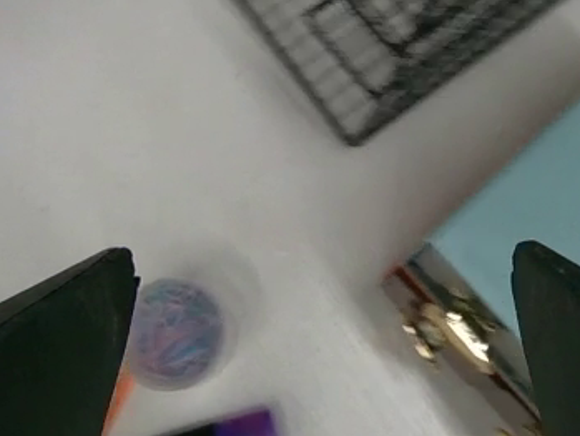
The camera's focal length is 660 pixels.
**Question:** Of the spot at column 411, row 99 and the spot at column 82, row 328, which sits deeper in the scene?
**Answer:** The spot at column 411, row 99

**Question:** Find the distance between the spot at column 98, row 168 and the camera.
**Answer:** 42.5cm

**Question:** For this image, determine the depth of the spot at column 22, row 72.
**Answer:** 43.9cm

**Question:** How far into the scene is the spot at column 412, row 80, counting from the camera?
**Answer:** 42.9cm

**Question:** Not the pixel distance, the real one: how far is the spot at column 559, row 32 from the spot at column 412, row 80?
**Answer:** 11.5cm

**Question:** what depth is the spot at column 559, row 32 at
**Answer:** 44.2cm

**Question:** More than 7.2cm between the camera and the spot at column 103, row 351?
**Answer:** Yes

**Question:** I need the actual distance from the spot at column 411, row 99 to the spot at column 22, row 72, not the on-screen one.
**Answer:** 25.7cm

